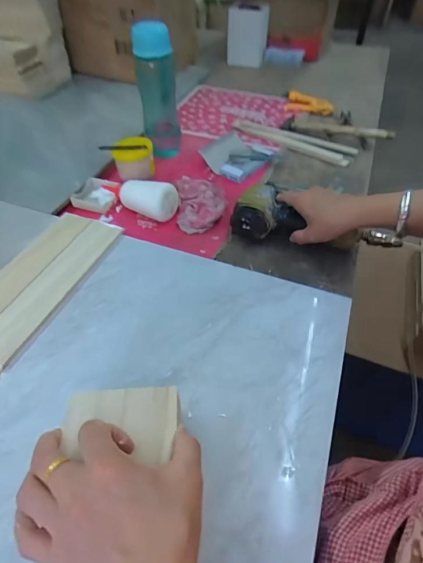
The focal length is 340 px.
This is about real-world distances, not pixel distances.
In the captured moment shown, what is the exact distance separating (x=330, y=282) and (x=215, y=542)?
0.353 meters

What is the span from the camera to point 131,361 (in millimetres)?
411

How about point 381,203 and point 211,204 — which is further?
point 211,204

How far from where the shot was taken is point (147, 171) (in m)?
0.673

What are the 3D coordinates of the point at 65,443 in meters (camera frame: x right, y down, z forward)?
(-0.120, 0.134, 0.281)

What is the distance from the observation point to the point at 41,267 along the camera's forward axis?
0.501 m

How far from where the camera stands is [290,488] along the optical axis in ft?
1.065

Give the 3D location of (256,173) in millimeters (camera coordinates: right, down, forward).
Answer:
(93, -223, 706)

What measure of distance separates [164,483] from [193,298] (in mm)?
268

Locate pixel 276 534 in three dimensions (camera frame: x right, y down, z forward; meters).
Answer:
(0.059, 0.228, 0.306)

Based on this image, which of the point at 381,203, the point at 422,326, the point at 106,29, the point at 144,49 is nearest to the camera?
the point at 381,203

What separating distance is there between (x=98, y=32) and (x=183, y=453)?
1086mm

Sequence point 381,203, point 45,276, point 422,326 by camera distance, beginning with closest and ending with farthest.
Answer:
1. point 381,203
2. point 45,276
3. point 422,326

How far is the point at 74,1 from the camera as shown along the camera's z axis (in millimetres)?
882

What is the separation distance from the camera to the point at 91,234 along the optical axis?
542mm

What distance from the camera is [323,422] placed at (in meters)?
0.364

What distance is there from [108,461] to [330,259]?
41.6 cm

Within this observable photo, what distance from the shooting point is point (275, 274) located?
522mm

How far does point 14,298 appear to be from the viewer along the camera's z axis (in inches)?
18.37

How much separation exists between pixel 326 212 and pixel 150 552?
1.369ft

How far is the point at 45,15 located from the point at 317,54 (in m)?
0.963

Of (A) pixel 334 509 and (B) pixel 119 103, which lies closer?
(A) pixel 334 509

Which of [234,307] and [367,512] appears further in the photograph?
[234,307]
